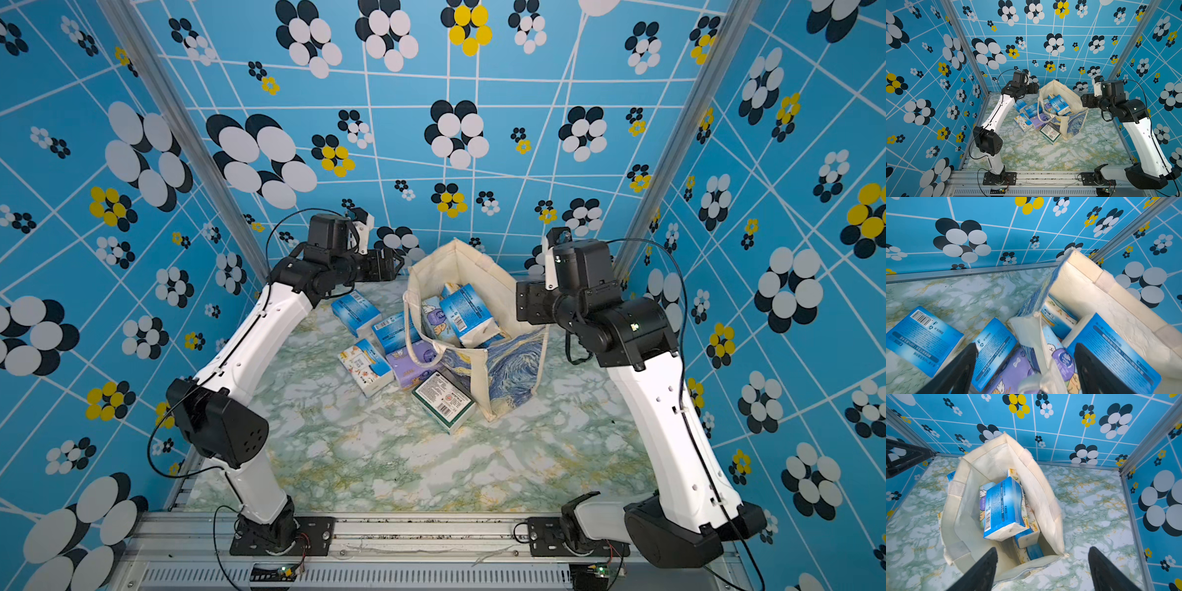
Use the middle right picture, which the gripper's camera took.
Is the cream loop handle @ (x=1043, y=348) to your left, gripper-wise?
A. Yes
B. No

B. No

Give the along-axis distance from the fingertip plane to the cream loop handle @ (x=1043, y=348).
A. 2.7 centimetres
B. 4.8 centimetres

B. 4.8 centimetres

